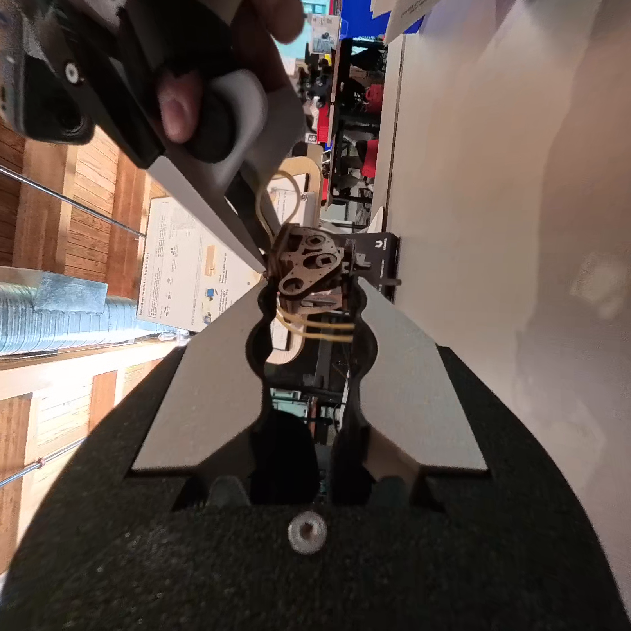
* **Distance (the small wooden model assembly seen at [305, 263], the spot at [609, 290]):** 10.7 cm
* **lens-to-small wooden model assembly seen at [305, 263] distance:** 13.6 cm
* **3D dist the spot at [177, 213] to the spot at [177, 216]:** 0.8 cm
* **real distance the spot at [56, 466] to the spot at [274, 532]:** 478.2 cm
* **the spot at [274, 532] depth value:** 5.0 cm
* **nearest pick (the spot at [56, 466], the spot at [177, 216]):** The spot at [177, 216]
